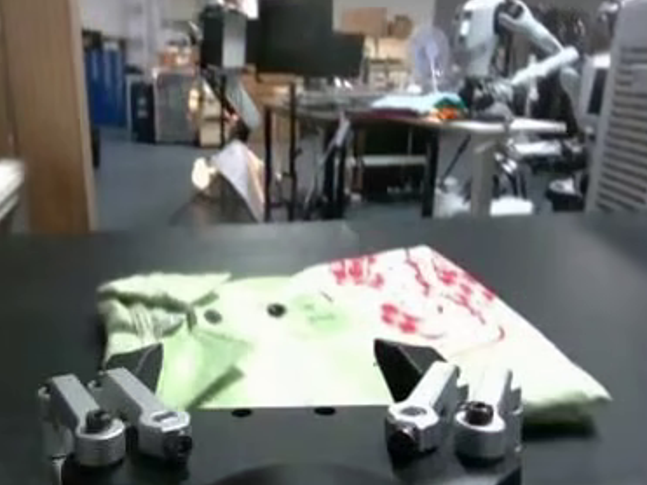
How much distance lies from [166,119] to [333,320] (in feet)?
20.524

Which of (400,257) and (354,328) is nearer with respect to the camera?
(354,328)

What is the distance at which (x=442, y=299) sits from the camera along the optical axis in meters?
0.449

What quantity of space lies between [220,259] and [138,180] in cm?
411.3

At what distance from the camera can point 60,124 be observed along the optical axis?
42.85 inches

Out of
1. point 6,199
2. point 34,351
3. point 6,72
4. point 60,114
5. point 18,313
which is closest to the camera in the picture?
point 34,351

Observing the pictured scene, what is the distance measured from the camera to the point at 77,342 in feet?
1.387

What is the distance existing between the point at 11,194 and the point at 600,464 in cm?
96.2

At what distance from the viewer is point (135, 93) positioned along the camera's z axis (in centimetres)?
647.4

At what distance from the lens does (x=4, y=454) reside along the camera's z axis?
0.299 m

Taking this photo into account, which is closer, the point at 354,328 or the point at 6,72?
the point at 354,328

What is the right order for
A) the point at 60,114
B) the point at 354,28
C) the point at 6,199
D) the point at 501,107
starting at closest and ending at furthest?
the point at 6,199 < the point at 60,114 < the point at 501,107 < the point at 354,28

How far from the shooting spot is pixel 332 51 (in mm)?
2272

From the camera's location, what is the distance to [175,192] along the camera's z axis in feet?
13.537

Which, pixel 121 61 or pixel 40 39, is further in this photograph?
pixel 121 61

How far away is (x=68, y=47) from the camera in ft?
3.215

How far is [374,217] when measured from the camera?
3713 millimetres

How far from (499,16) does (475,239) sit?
2.447 m

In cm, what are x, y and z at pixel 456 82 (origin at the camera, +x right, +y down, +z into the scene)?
(68.4, -83.6, 307.6)

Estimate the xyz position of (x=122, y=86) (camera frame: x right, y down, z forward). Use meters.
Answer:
(-2.652, -2.064, 7.239)

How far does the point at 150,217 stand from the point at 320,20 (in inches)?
71.19

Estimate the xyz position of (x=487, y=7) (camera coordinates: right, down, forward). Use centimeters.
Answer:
(79.0, -114.2, 285.9)

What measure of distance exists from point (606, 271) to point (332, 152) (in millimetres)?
1784
